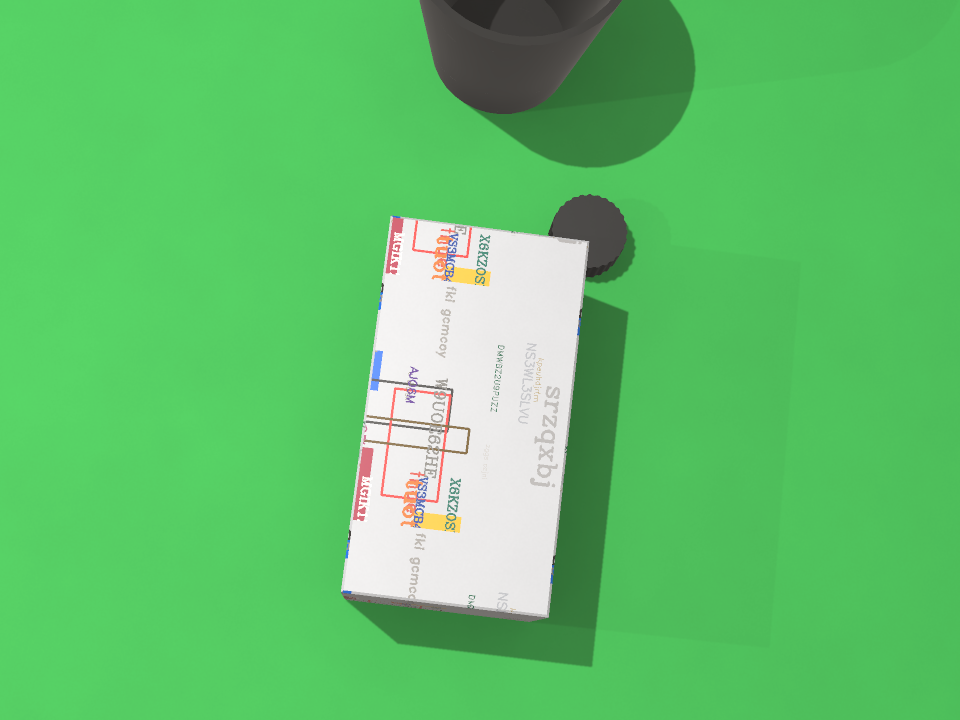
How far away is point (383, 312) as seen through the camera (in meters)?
0.53

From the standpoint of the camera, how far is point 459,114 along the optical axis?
613 millimetres

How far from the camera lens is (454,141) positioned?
0.61 m

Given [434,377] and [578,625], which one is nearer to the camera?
[434,377]

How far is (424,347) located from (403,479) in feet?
0.14

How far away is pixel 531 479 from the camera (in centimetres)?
51.9

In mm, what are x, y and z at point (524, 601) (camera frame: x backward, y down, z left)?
(-512, 77, -14)

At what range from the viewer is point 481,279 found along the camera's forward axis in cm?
53.0

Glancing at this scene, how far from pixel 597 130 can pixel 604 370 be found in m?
0.09

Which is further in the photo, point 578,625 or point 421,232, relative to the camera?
point 578,625

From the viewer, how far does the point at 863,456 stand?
599 mm

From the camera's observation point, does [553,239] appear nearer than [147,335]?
Yes

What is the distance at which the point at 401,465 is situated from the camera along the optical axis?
518 millimetres

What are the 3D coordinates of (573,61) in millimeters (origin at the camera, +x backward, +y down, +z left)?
(-564, -105, -33)

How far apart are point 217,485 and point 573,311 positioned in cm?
14.9

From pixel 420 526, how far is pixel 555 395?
0.201 ft

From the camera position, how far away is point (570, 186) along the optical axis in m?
0.61
